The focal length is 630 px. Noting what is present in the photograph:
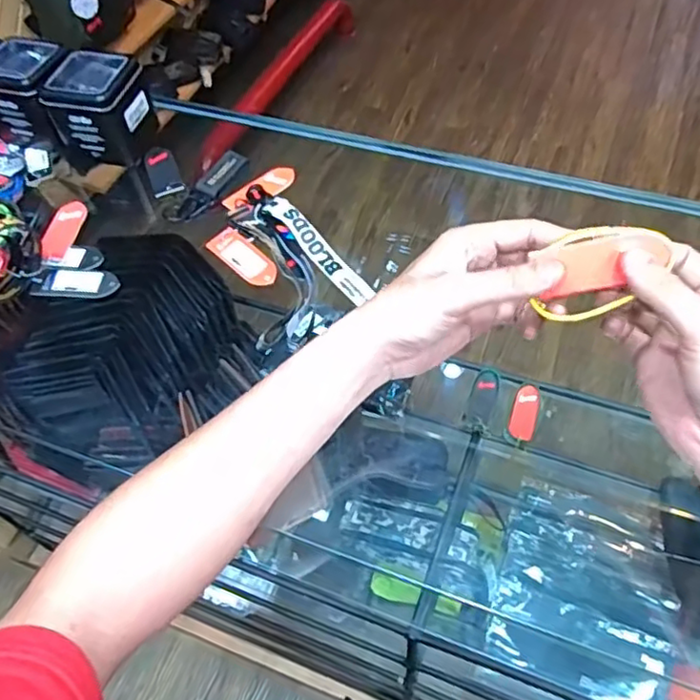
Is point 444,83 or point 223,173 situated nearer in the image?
point 223,173

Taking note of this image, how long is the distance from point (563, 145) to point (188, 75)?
1.373 m

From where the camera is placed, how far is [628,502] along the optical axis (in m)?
0.994

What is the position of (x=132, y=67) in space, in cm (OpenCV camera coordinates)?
(-20.6, -26.7, 59.3)

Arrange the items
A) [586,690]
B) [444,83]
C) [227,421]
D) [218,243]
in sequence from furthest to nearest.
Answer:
[444,83]
[586,690]
[218,243]
[227,421]

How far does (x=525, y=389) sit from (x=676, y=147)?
201.2 centimetres

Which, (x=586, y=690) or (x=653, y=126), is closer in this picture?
(x=586, y=690)

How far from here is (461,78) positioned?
2648 mm

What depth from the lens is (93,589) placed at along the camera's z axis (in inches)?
14.11

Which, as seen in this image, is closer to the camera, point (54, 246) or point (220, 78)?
point (54, 246)

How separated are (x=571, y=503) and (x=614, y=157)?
171.6cm

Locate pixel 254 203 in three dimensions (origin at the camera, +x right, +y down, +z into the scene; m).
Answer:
(-0.088, -0.135, 0.577)

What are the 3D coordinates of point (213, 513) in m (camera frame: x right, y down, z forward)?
(-0.081, 0.096, 0.370)

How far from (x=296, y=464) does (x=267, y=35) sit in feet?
8.572

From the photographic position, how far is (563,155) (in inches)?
91.43

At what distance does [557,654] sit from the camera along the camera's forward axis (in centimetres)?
93.9

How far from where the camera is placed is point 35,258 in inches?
21.71

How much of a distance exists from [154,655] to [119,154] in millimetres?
1250

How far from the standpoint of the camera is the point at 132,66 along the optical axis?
0.595 meters

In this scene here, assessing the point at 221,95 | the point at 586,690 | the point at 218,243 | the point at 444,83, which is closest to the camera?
the point at 218,243

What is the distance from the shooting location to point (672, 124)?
2383 millimetres

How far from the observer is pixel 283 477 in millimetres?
392

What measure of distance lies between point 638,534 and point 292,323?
0.756 m
